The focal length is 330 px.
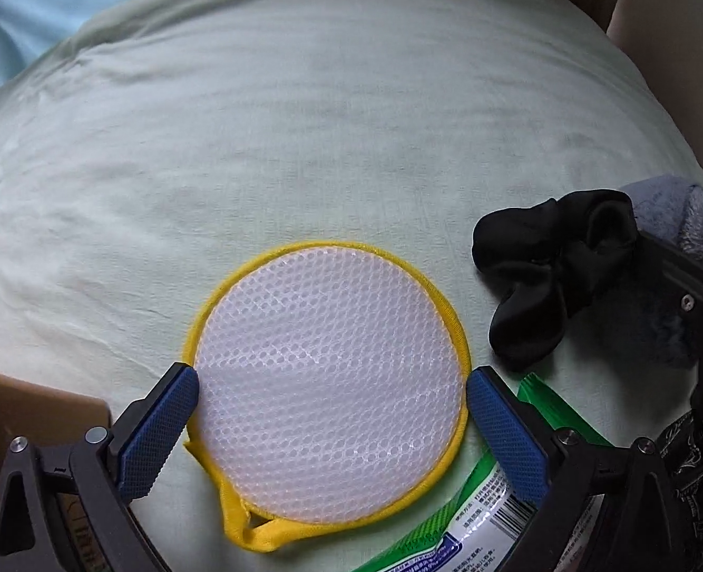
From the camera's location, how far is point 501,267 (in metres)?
0.112

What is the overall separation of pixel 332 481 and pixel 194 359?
0.064 m

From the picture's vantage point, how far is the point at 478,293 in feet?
0.400

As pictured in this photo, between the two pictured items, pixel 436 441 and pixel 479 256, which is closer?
pixel 436 441

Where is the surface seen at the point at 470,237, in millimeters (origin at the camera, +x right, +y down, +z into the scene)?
(51, -20, 132)

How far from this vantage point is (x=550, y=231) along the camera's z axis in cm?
10.1

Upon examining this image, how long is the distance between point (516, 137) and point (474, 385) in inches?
5.66

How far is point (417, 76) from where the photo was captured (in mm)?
179

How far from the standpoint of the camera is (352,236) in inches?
5.18

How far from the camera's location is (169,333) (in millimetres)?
116

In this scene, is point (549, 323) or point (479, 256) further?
point (479, 256)

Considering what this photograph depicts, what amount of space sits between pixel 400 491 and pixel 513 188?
142 mm

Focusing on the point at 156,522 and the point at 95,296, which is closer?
the point at 156,522

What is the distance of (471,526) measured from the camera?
0.230 feet

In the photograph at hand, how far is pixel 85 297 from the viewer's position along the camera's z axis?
0.393ft

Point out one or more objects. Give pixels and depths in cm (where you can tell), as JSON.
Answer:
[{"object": "patterned dark scrunchie", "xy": [691, 459]}, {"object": "black scrunchie", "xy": [549, 275], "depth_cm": 9.9}, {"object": "green wipes pack", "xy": [438, 560]}, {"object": "pale green bed sheet", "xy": [281, 137], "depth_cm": 15.4}]

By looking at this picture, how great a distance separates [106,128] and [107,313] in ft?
0.515

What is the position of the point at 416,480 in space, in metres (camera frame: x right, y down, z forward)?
(0.022, 0.063, 0.091)
